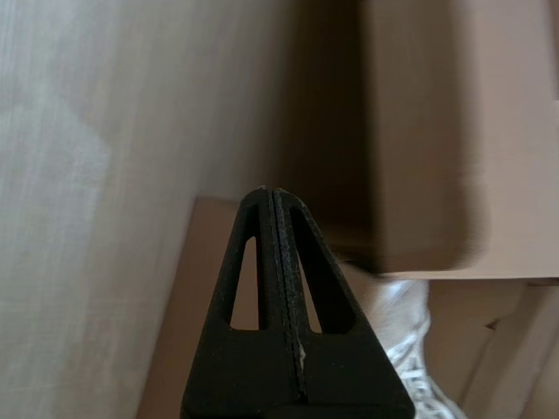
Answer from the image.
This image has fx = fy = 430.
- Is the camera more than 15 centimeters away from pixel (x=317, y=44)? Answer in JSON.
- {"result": true}
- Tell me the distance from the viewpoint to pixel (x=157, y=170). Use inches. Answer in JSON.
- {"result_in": 9.7}
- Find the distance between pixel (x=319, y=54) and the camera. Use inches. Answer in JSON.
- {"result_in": 12.5}
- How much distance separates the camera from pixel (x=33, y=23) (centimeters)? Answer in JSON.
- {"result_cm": 18.2}
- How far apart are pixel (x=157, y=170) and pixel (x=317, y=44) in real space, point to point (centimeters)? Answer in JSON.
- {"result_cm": 15.3}
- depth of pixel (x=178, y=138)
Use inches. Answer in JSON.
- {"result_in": 9.9}
